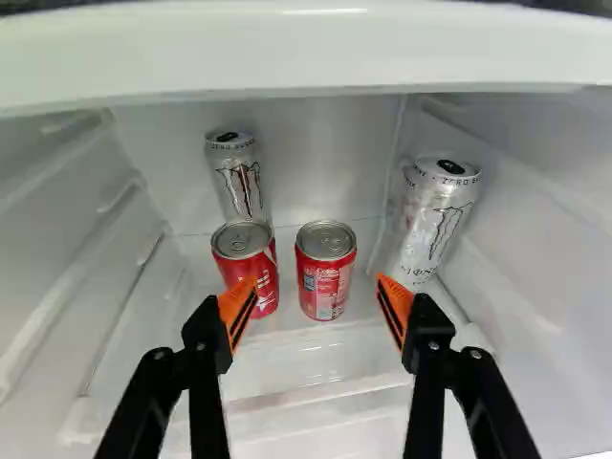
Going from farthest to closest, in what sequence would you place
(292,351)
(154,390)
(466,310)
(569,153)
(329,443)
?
1. (292,351)
2. (329,443)
3. (466,310)
4. (569,153)
5. (154,390)

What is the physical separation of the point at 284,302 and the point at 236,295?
0.298 metres

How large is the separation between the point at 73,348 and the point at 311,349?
0.312 metres

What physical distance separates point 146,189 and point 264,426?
1.220 feet

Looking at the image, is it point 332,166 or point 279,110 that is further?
point 332,166

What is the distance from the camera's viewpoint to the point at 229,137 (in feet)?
0.818

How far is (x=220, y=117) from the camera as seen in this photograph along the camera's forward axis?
0.908ft

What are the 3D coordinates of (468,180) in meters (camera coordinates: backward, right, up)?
(-0.186, 0.125, 0.049)

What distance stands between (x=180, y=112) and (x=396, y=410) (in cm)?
49.6

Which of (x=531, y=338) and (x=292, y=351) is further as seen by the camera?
(x=292, y=351)

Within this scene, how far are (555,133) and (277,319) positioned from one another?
0.427 m

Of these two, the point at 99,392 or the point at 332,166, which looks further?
the point at 332,166

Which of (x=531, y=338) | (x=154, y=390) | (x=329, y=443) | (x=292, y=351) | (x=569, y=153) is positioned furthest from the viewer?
(x=292, y=351)

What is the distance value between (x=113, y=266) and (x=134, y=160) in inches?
5.51

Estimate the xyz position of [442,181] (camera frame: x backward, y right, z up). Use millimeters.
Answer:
(-188, 105, 48)

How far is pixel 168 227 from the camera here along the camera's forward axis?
36.2 centimetres

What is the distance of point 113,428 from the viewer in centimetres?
8.1

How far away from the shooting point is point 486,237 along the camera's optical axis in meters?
0.220

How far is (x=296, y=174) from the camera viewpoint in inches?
13.20

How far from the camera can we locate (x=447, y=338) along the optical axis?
12.1 cm

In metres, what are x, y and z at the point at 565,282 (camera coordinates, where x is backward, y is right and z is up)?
(-0.157, 0.178, -0.031)

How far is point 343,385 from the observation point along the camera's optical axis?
0.207 m

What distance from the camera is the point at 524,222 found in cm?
18.2
